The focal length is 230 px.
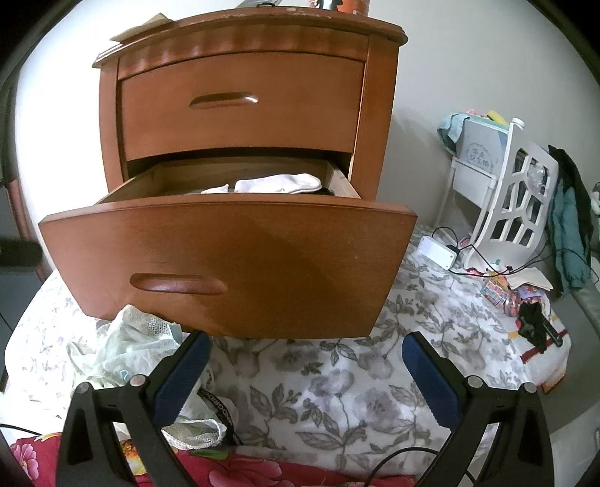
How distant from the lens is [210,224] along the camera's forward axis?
145mm

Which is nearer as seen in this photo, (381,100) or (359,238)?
(359,238)

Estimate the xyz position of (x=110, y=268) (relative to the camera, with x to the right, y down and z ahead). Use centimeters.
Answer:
(-18.1, 0.4, 15.9)

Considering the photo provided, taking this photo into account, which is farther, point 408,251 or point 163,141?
point 408,251

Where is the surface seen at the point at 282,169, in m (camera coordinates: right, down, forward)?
(-0.042, -0.180, 0.415)

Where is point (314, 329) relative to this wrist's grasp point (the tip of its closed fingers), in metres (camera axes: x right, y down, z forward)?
(0.009, 0.028, 0.089)

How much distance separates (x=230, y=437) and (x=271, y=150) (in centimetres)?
46.9

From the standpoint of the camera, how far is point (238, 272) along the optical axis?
171mm

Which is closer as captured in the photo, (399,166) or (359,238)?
(359,238)

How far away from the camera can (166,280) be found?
174 millimetres

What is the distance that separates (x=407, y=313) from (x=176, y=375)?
0.436 metres

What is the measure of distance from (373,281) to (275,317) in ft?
0.300

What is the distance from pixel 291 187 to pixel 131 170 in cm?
29.1

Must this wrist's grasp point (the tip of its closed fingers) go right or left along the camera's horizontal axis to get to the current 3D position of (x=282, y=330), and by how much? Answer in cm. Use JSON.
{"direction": "left", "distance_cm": 2.2}

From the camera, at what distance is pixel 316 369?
321mm

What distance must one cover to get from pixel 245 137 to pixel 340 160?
0.169 m

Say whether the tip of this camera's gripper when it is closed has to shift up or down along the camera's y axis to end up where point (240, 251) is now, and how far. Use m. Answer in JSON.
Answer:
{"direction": "up", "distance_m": 0.045}

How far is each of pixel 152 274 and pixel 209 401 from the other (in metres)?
0.156

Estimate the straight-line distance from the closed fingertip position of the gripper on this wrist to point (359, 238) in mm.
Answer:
72

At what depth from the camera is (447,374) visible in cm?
6.8

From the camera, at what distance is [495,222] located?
477mm

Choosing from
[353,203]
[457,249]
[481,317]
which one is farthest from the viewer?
[457,249]

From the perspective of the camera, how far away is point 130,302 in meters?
0.186

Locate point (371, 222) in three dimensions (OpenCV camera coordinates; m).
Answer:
(0.046, -0.028, 0.152)

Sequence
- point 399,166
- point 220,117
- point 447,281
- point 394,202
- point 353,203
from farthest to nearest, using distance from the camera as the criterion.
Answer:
point 394,202, point 399,166, point 447,281, point 220,117, point 353,203

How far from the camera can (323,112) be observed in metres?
0.268

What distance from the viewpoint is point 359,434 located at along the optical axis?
239 mm
